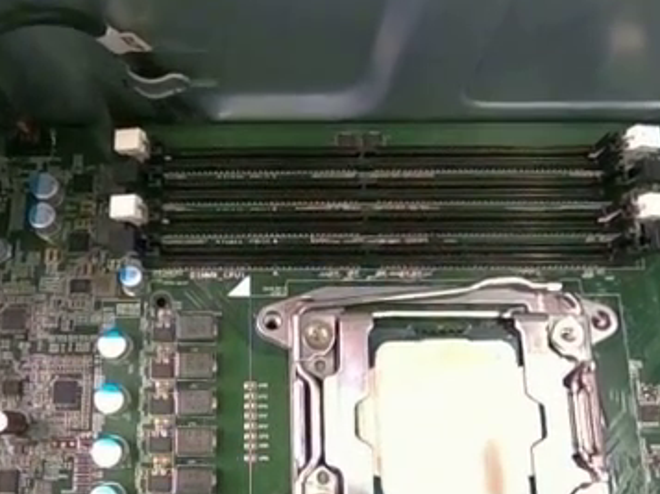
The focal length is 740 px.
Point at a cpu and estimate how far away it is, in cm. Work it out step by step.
Position in the image: (453, 424)
Opposite edges: (357, 422), (540, 422)
Size in the image = 540 - 357 = 183 px
Actual size: about 4.9 cm
Depth = focal length * actual size / size in the image = 740 * 4.9 / 183 = 19.8 cm
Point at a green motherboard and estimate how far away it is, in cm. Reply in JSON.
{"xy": [202, 269], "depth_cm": 21.6}
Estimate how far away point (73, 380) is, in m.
0.207
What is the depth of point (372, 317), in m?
0.205
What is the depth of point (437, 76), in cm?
20.7
